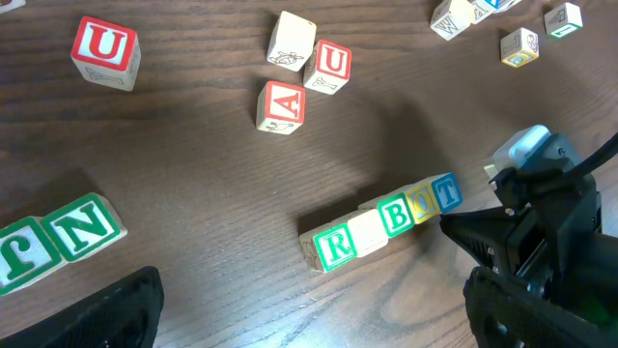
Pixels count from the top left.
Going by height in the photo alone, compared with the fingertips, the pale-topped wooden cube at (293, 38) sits higher.
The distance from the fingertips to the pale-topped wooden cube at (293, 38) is 20.6 cm.
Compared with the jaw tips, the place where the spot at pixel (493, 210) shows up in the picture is higher.
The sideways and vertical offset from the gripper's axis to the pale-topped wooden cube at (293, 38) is 1.4 cm to the left and 6.0 cm up.
